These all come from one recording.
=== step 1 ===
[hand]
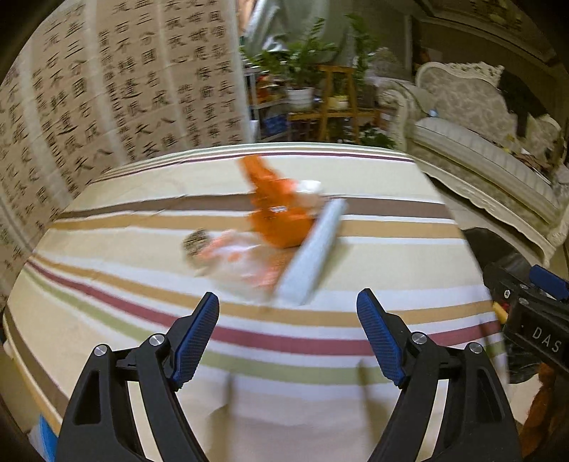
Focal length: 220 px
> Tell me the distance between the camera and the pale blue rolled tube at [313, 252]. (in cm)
Looks like 16.5 cm.
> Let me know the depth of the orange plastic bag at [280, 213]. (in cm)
Close to 16.8 cm.
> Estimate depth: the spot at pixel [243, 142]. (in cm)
That's 101.3 cm.
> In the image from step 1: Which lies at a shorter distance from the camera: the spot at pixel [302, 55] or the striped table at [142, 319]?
The striped table at [142, 319] is nearer the lens.
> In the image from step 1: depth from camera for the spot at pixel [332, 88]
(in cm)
101.8 cm from the camera.
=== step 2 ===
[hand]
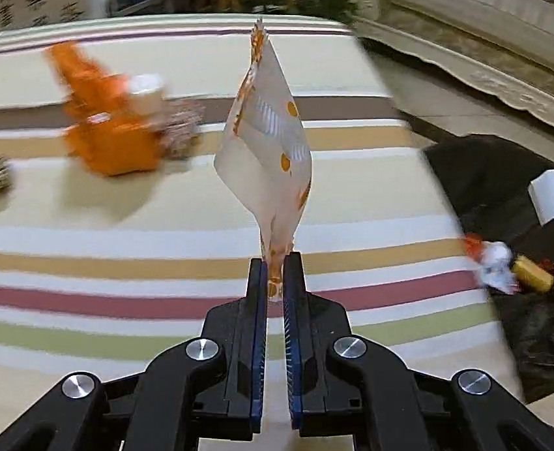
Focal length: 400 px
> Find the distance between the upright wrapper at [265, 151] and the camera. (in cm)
Estimated at 10.5 cm.
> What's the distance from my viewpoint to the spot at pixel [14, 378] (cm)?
13.9 cm or so.
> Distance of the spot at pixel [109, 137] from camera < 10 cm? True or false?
false
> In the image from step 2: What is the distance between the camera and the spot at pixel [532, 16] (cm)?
Looks like 107.6 cm.
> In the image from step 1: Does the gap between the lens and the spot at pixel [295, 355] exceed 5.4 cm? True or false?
true
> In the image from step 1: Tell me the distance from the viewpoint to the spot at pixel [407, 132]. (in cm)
I'd say 124.4 cm.
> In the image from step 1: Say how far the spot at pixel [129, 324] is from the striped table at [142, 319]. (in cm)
Estimated: 1.4 cm.
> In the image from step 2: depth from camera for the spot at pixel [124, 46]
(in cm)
Somewhere near 32.7 cm.
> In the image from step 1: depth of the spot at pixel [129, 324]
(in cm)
It's 14.0 cm away.
